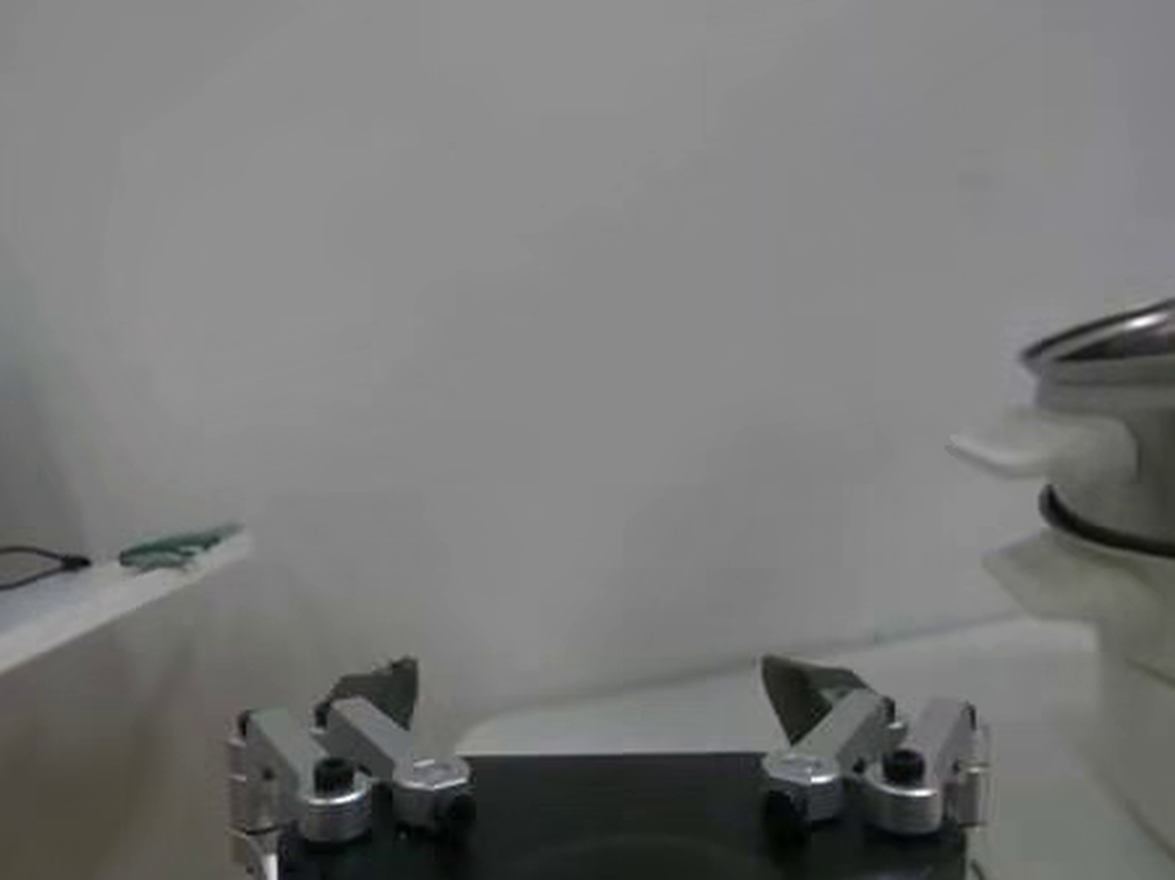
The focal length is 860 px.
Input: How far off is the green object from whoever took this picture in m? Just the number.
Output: 0.558
